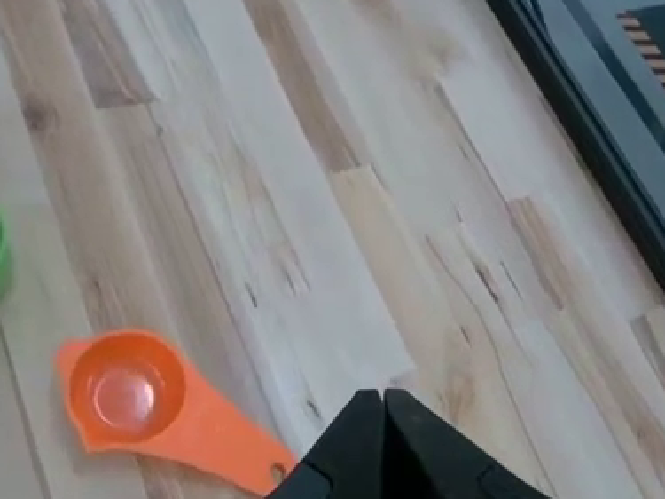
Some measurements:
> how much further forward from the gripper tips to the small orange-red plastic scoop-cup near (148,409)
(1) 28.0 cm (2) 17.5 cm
2
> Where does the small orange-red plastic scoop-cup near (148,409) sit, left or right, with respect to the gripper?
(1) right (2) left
2
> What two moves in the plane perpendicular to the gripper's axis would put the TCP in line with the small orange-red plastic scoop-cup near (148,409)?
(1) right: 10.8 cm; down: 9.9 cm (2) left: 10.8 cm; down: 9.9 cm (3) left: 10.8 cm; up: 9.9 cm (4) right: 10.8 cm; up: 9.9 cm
2
